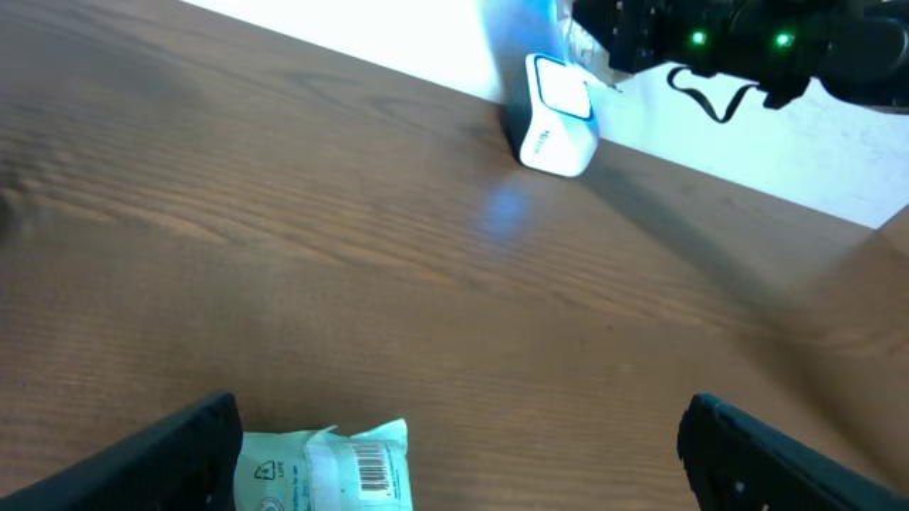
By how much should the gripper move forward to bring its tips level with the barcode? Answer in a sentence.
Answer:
Looking down the gripper's axis, the fingertips are behind the barcode by 7.7 centimetres.
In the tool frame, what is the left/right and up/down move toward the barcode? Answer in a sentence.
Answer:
Lining the jaws up with the barcode requires a translation of 3.8 centimetres left and 9.9 centimetres down.
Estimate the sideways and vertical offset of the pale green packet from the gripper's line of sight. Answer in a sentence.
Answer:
The gripper is lined up with the pale green packet once it moves 6.1 centimetres left and 9.1 centimetres down.
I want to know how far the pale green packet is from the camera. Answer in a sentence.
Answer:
The depth of the pale green packet is 18.9 centimetres.
